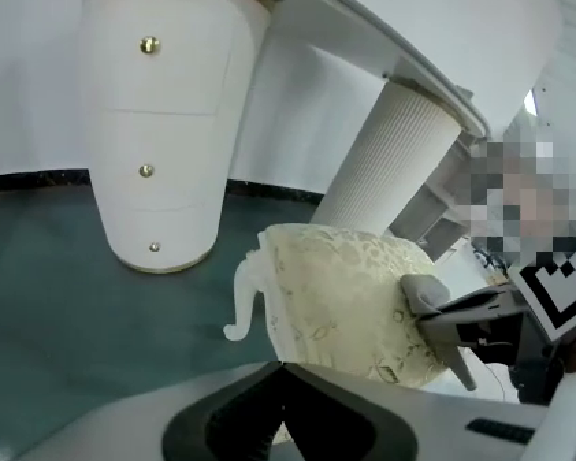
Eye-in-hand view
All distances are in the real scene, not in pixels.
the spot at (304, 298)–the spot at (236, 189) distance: 925 mm
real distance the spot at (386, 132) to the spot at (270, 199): 697 mm
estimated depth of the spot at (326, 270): 235 mm
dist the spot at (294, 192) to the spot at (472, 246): 3990 mm
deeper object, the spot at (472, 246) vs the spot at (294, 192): the spot at (472, 246)
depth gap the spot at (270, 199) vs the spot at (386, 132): 563 mm
